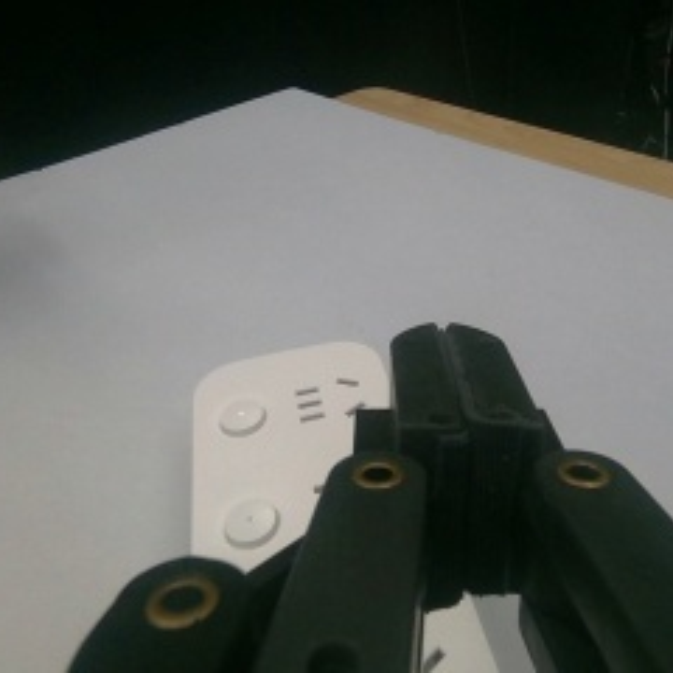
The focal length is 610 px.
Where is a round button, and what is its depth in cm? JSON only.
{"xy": [253, 520], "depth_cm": 16.9}
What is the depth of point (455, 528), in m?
0.078
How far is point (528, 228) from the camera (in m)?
0.355
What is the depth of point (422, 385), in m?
0.087
